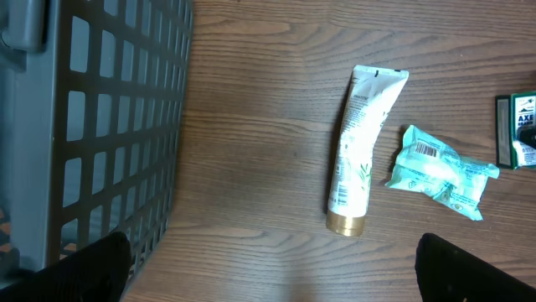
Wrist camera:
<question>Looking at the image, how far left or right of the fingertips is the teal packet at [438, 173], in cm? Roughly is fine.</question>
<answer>right: 20</answer>
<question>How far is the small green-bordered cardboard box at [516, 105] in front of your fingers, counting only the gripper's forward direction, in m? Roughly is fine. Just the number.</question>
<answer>0.24</answer>
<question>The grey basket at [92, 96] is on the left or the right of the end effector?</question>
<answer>left</answer>
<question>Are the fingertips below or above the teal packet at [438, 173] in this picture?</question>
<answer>below</answer>
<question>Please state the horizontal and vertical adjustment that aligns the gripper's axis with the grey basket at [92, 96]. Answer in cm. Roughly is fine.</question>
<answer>left: 10, then up: 3</answer>
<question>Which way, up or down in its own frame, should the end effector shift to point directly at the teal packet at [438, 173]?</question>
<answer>down</answer>
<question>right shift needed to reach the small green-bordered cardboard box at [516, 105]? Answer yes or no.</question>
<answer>yes</answer>
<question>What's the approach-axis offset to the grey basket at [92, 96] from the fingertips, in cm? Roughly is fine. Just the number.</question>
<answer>8</answer>
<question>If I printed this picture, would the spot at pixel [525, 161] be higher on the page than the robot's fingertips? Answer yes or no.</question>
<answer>yes</answer>
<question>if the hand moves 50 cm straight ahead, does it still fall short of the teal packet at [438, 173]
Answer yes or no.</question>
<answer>no</answer>
